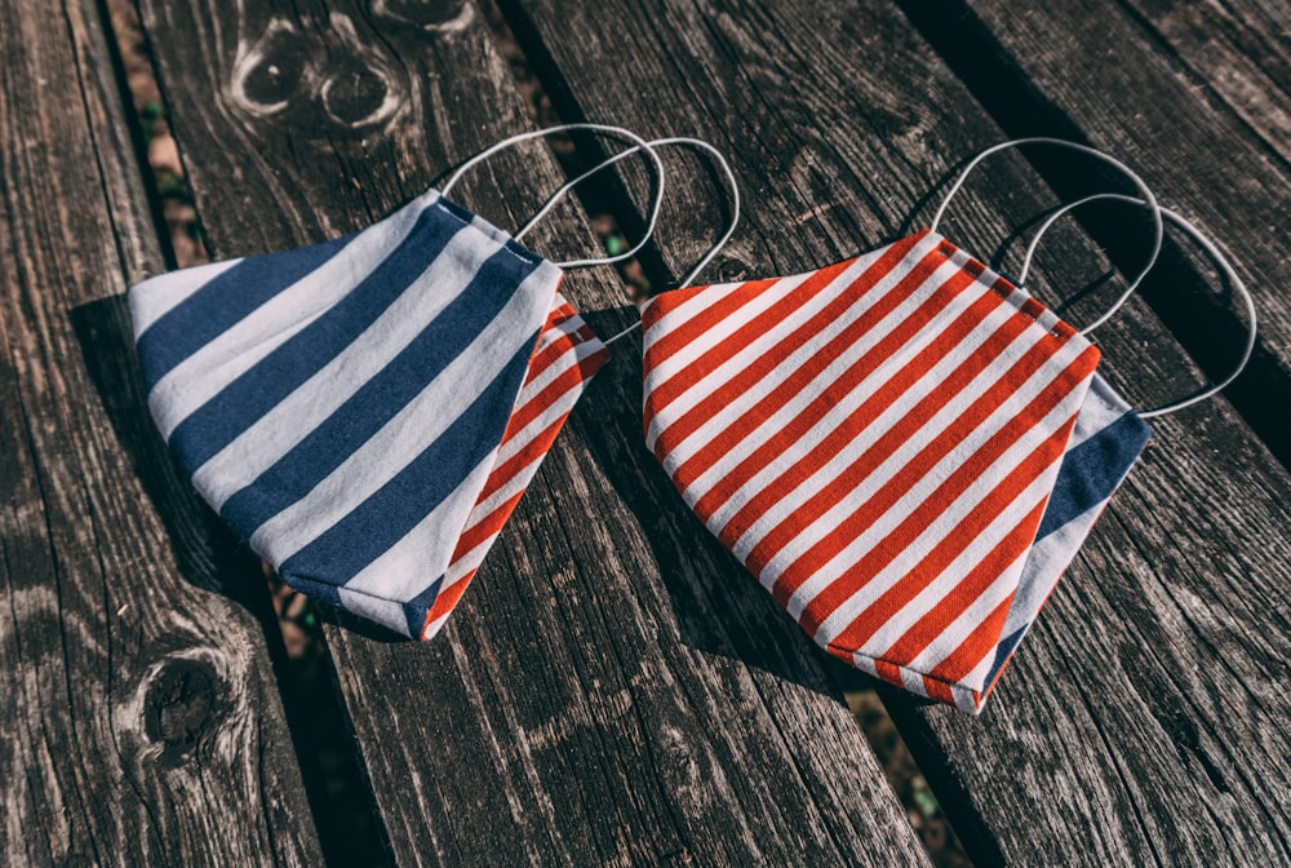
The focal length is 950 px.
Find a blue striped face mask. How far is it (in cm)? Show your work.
Location: (373, 395)
Edges: (191, 473), (652, 225)
Apparent span = sqrt((652 - 191)**2 + (473 - 225)**2) = 523 px
True span ~ 15.6 cm
Distance = focal length * true span / apparent span = 950 * 15.6 / 523 = 28.3 cm
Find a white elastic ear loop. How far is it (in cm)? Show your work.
Location: (1209, 252)
Edges: (1087, 198), (1242, 368)
Apparent span = sqrt((1242 - 1087)**2 + (368 - 198)**2) = 230 px
True span ~ 7.1 cm
Distance = focal length * true span / apparent span = 950 * 7.1 / 230 = 29.3 cm
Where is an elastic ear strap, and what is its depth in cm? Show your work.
Location: (1095, 155)
Edges: (974, 158), (1159, 243)
Apparent span = sqrt((1159 - 974)**2 + (243 - 158)**2) = 204 px
True span ~ 6.3 cm
Distance = focal length * true span / apparent span = 950 * 6.3 / 204 = 29.3 cm
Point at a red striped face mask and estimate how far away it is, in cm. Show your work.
Location: (895, 450)
Edges: (647, 336), (1086, 532)
Apparent span = sqrt((1086 - 647)**2 + (532 - 336)**2) = 481 px
True span ~ 13.8 cm
Distance = focal length * true span / apparent span = 950 * 13.8 / 481 = 27.3 cm
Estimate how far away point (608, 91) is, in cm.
33.3
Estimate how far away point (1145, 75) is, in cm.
32.2
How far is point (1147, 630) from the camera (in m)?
0.27
